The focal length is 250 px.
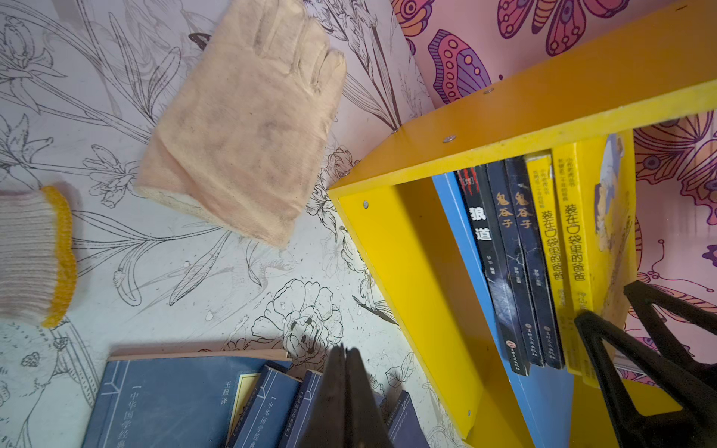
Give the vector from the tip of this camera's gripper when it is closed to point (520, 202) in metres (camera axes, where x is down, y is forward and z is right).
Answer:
(-0.062, 0.082, 0.125)

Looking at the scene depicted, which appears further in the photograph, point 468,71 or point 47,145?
point 468,71

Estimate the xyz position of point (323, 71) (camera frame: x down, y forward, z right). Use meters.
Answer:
(-0.160, 0.293, -0.024)

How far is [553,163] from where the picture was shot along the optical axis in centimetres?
15.2

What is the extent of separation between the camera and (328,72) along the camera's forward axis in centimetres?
29.8

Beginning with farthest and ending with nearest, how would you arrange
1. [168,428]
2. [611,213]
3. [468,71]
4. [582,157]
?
[468,71] → [611,213] → [168,428] → [582,157]

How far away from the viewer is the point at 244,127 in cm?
23.1

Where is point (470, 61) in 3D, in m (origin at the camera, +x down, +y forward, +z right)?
(-0.259, 0.441, 0.222)

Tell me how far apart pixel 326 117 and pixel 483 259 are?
213 mm

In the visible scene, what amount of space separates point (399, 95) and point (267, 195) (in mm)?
293

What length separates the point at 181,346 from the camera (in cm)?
19.4

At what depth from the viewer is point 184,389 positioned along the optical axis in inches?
7.24

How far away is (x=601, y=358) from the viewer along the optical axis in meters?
0.177

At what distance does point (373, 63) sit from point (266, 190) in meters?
0.260

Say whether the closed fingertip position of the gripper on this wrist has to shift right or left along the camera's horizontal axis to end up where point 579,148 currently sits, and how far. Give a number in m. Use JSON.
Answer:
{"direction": "right", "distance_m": 0.139}

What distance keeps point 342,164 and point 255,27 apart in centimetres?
15.5

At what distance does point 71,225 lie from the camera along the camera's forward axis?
155 mm

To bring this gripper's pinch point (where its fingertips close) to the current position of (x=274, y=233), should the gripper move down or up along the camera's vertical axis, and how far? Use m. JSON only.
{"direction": "up", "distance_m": 0.038}

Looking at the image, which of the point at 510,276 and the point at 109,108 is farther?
the point at 510,276

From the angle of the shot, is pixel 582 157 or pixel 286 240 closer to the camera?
pixel 582 157

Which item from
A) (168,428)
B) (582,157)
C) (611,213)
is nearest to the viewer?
(582,157)

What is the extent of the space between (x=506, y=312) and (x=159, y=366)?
28.2 cm

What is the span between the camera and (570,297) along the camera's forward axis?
18.8 cm

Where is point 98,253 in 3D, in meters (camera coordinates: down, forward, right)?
(0.022, 0.169, -0.165)

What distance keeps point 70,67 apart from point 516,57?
0.541 m

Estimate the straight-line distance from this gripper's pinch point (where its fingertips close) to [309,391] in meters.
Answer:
0.159

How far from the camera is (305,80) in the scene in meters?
0.276
